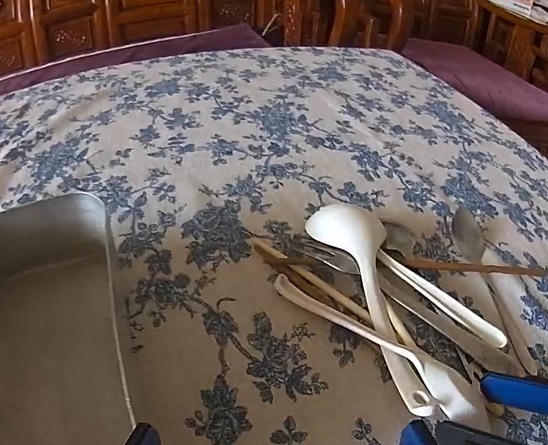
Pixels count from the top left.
Prompt: Who's farther from the camera here, the spot at 449,262 or the spot at 280,170?
Response: the spot at 280,170

Prompt: Which is at a greater distance from the camera, the spot at 498,185 or the spot at 230,305?
Response: the spot at 498,185

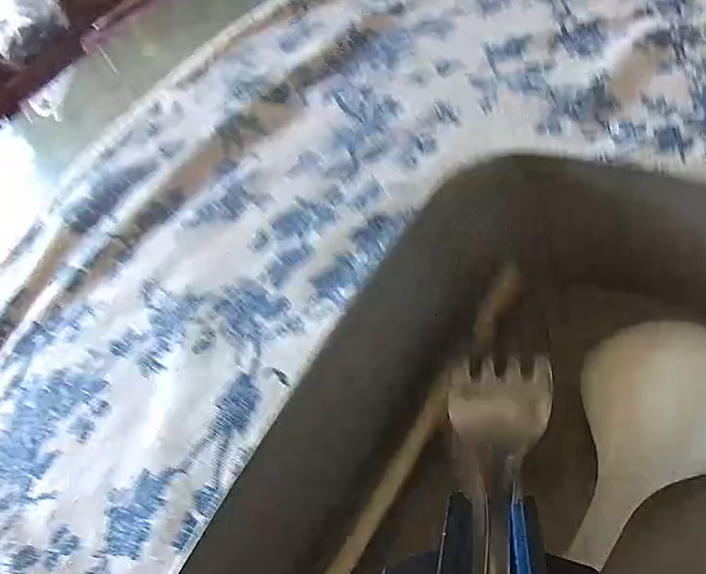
Prompt: Who's farther from the camera here, the spot at 178,446 or the spot at 38,344?
Response: the spot at 38,344

Prompt: Which is at a greater distance from the camera, the spot at 589,456 or the spot at 248,413?
Response: the spot at 248,413

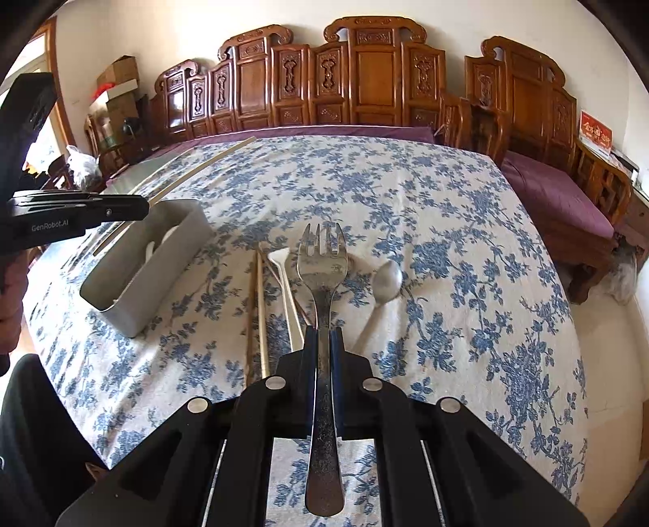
Prompt: Who's farther from the camera here, the spot at 170,88 or the spot at 264,389?
Response: the spot at 170,88

Prompt: Which is at a greater distance from the camera, the spot at 224,296 or the spot at 286,104?
Response: the spot at 286,104

